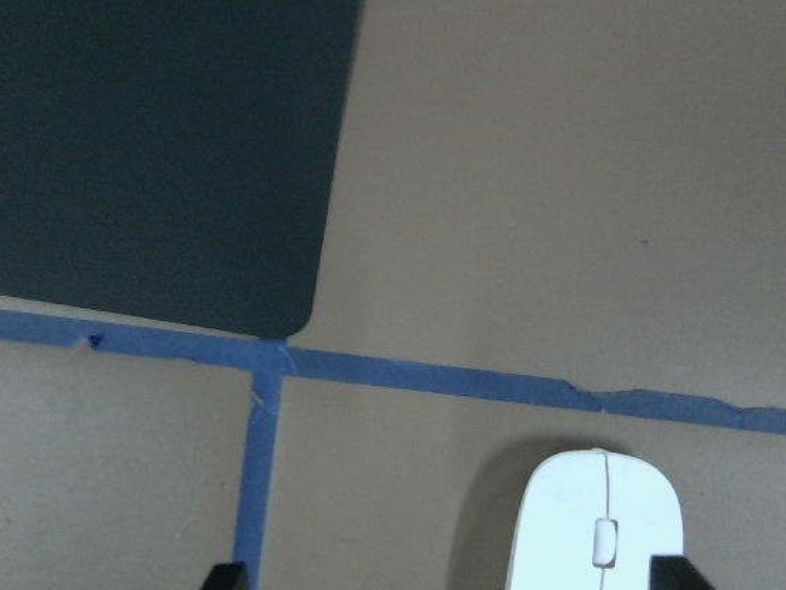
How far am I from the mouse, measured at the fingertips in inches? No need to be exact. Close to 3 inches.
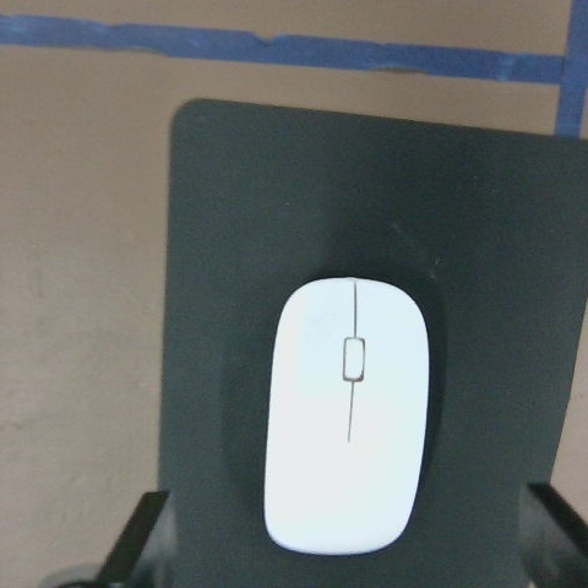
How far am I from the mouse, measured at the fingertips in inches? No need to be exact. Close to 2 inches.
